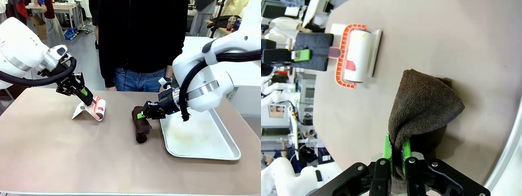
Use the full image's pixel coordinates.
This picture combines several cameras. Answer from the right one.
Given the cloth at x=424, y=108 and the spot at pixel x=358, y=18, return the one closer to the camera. the cloth at x=424, y=108
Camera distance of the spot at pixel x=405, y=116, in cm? around 13.6 cm
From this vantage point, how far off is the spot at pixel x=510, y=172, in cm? around 12.1 cm
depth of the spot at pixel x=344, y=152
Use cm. around 42.5 cm
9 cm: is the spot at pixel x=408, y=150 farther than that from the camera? yep
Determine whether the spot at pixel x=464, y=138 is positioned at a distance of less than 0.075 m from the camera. nope
